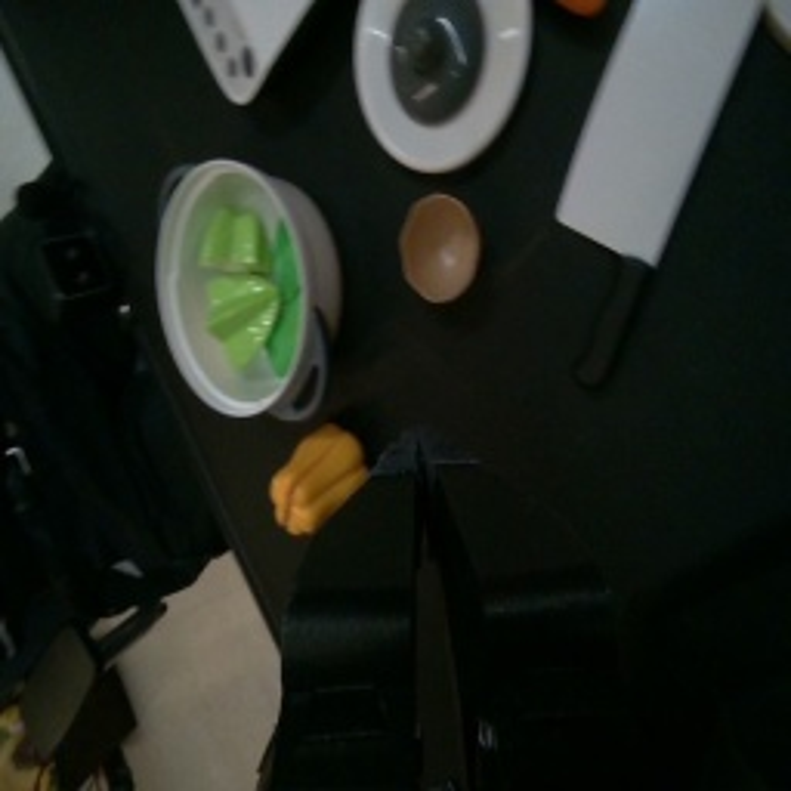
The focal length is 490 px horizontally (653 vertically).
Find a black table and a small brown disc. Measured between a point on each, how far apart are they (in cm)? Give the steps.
Black table: at (616, 465), depth ≈ 27.0 cm
Small brown disc: at (443, 248), depth ≈ 28.0 cm
Gap across the image ≈ 13.3 cm
Depth gap = 28.0 - 27.0 = 1.0 cm
Total distance = √(gap across the image² + depth gap²) = √(13.3² + 1.0²) = 13.3 cm
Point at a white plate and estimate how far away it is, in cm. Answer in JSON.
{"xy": [443, 75], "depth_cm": 26.7}
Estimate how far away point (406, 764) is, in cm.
6.5
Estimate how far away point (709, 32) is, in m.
0.225
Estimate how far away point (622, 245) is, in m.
0.253
